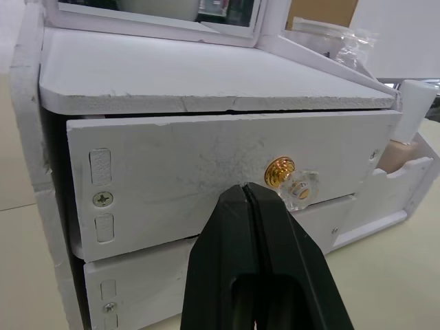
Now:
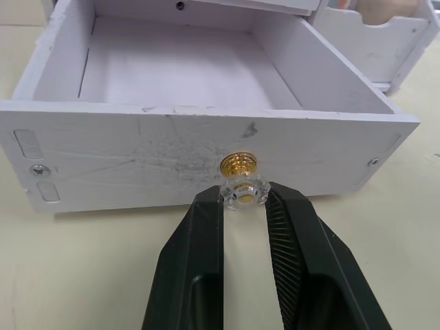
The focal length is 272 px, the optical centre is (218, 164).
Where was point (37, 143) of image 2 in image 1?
moved
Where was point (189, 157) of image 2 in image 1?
moved
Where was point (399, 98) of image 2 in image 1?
[414, 221]
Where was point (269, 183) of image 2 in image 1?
moved
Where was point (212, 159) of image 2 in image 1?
moved
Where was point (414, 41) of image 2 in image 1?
[423, 175]
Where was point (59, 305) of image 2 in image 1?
out of view
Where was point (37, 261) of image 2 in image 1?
out of view
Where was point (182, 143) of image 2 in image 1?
moved
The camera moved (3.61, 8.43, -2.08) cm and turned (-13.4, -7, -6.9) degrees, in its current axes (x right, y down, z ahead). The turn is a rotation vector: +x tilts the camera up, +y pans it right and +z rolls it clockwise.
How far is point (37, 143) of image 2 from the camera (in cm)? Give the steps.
In image 1: it moved, so can't triangulate
Depth by eye: about 8.1 cm
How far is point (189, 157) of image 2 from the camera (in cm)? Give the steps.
In image 1: it moved, so can't triangulate
Depth by eye: about 9.6 cm
